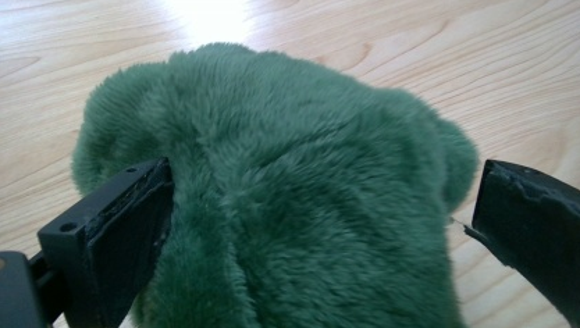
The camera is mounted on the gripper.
The photo places point (212, 22) at a depth of 0.193 m.
The depth of the toy @ (276, 199) is 0.068 m.
The estimated distance from point (506, 243) to the toy @ (276, 199) is 0.063 m.
Between point (468, 166) and point (303, 257), the object deeper in the scene is point (468, 166).
The camera is separated from point (128, 195) by 0.067 m.
Point (506, 243) has a depth from the camera of 0.079 m.
From where the picture was taken, point (569, 227) is about 0.063 m away.
